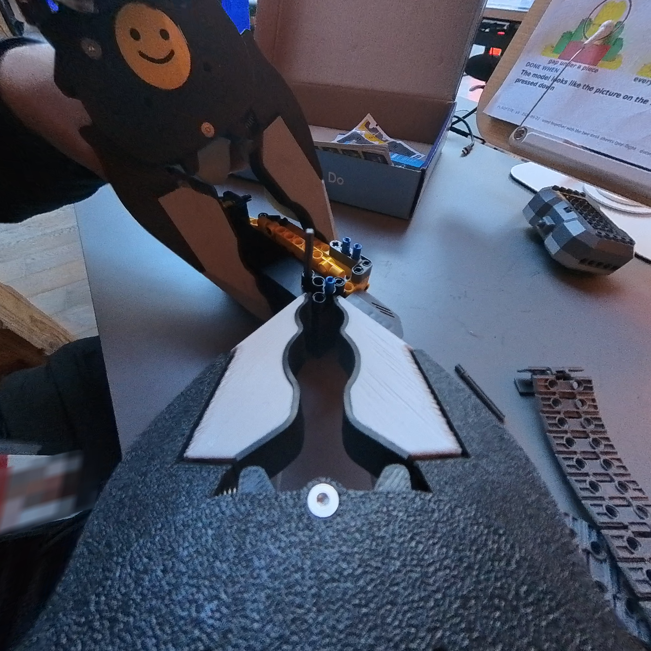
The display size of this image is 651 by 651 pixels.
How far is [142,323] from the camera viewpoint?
0.225 meters

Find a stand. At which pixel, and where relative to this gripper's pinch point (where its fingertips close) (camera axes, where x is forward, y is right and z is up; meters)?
[576,160], offset (0.104, 0.237, 0.141)

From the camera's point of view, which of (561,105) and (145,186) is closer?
(145,186)

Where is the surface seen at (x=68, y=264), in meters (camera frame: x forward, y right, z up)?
(1.332, -1.254, 0.295)

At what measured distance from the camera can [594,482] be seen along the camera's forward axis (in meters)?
0.150

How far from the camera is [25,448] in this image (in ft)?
0.751

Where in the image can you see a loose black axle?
(479, 392)

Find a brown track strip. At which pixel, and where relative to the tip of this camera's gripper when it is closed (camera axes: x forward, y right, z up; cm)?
(591, 458), offset (0.6, 15.5, -9.1)

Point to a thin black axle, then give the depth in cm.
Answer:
(309, 253), 13.9 cm

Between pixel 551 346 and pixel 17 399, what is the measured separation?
19.77 inches

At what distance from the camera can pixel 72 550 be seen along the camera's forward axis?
0.209 m

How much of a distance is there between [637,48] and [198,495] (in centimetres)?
43.6

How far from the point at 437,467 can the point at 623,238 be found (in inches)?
12.24

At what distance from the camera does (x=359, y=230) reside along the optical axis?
1.004 feet

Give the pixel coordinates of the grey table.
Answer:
(458,281)

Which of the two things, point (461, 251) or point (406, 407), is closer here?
point (406, 407)

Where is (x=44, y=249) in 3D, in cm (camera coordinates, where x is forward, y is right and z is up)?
(139.9, -144.1, 39.0)

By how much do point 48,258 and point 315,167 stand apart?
1.831 metres

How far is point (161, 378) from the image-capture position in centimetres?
19.6

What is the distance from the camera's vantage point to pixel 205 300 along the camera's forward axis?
0.241m

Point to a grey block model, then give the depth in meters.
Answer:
(577, 232), 0.238 meters

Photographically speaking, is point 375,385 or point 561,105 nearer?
point 375,385

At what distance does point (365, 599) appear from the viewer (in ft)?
0.132
